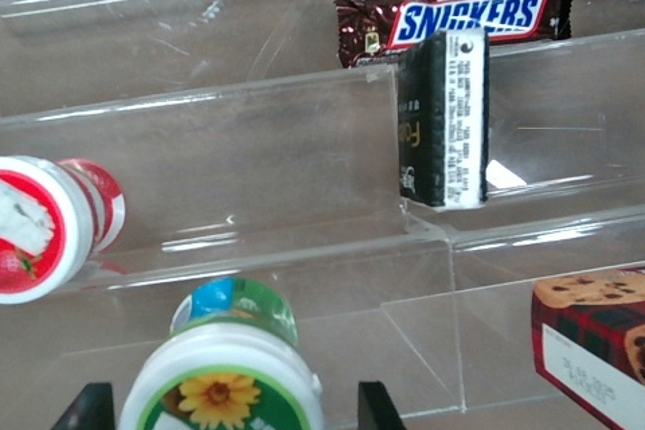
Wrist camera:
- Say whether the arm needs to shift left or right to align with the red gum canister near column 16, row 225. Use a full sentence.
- For alignment with the red gum canister near column 16, row 225, the direction of travel is left.
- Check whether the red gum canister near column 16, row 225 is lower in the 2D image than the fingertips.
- Nope.
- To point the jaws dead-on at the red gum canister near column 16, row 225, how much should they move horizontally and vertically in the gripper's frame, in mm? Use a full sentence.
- The sideways and vertical offset from the gripper's axis to the red gum canister near column 16, row 225 is 81 millimeters left and 47 millimeters up.
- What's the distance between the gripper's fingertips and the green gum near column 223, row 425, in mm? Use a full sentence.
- The straight-line distance between the gripper tips and the green gum near column 223, row 425 is 23 millimeters.
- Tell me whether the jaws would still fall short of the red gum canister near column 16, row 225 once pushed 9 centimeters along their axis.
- Nope
